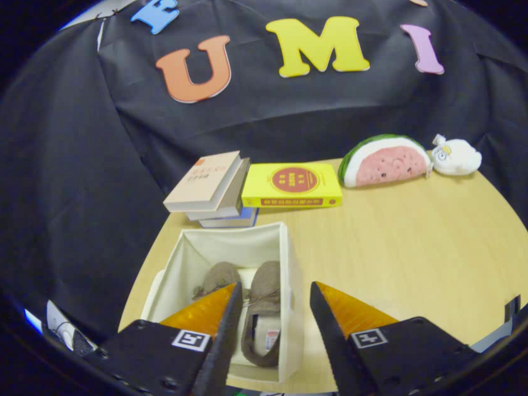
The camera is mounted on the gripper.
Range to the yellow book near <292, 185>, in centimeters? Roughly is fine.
55 centimeters
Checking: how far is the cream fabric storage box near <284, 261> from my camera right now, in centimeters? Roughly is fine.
24 centimeters
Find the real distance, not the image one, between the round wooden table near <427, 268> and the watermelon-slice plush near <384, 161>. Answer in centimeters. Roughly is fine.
34 centimeters
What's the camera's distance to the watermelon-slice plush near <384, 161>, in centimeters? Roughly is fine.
51 centimeters
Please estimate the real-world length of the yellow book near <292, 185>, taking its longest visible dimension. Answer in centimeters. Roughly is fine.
26 centimeters
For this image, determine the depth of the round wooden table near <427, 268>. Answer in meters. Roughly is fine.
0.31 meters
